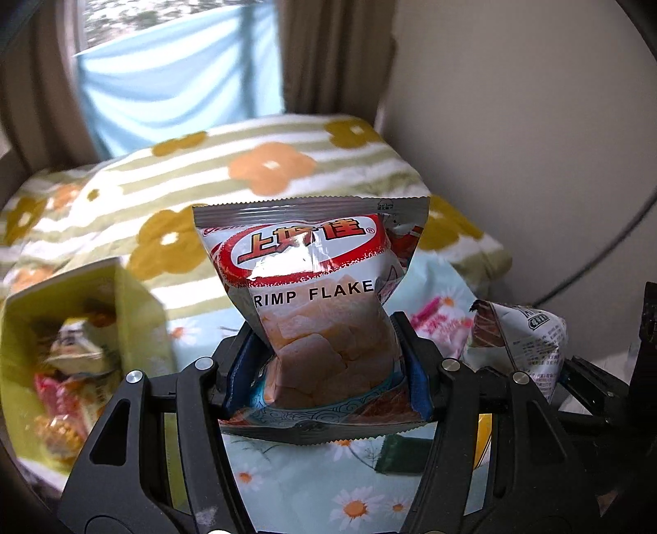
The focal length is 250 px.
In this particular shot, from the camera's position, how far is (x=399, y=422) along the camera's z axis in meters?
0.074

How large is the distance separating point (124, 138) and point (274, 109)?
852 mm

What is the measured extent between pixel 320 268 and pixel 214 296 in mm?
508

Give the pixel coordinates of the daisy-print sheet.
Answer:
[296, 485]

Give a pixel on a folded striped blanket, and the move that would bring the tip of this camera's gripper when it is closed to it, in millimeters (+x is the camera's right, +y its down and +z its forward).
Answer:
(246, 177), offset (-258, -276, 625)

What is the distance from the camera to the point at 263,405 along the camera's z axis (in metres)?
0.073

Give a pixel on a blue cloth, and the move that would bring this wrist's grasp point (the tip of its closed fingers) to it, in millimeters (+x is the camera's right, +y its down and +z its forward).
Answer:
(173,86), offset (-762, -852, 738)

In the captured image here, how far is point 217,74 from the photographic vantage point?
92.7 centimetres

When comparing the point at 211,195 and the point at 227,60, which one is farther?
the point at 227,60

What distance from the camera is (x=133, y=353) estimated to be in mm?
157

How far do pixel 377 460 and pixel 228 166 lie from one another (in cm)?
87.3

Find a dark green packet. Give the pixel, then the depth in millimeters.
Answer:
[398, 452], 209 millimeters

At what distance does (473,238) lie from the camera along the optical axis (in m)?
0.572

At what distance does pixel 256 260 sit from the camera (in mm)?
87

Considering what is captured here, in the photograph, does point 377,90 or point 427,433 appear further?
point 377,90

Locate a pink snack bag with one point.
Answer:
(435, 325)

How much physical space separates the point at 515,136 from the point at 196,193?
3.181 ft

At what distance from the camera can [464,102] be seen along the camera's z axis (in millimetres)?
646

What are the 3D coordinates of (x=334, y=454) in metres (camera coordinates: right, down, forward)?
(0.007, 0.222, 0.212)

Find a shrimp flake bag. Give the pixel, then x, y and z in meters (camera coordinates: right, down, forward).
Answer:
(316, 296), at (-0.003, 0.014, 0.080)

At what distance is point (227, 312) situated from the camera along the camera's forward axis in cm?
32.5

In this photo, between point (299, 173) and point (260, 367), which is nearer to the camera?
point (260, 367)

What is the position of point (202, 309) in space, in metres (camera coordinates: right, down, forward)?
(-0.271, 0.123, 0.491)
